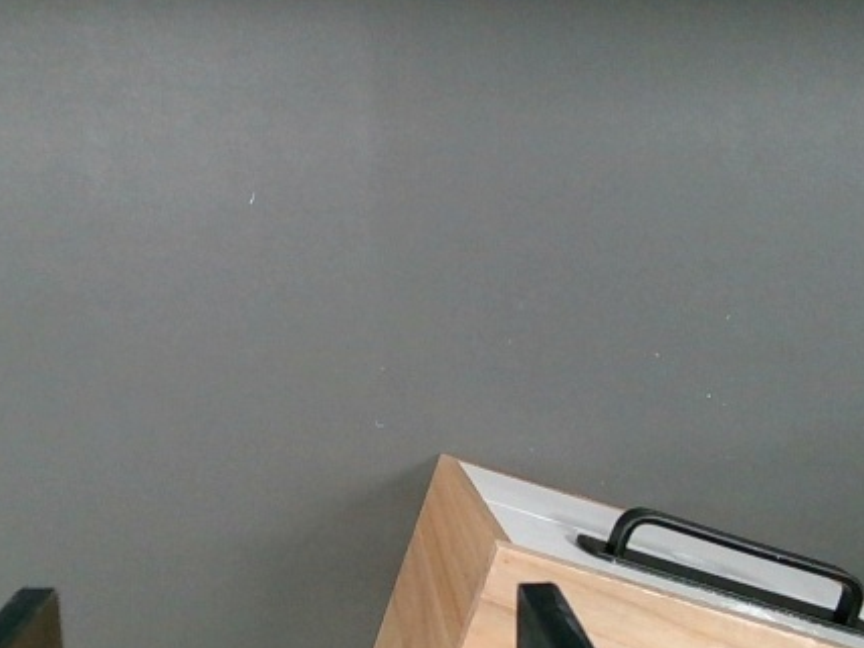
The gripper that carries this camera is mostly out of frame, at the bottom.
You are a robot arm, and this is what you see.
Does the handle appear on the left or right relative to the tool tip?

right

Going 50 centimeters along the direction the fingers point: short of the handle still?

no

